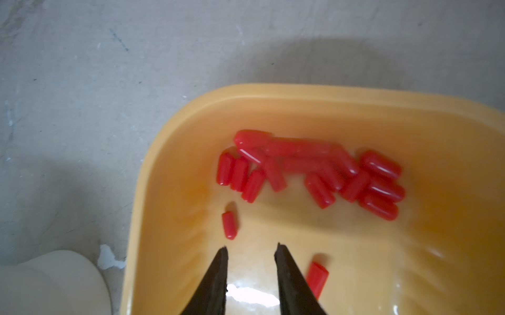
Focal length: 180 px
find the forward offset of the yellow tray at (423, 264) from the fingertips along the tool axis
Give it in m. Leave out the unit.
0.007
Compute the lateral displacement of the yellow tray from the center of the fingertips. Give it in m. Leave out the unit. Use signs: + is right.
0.103
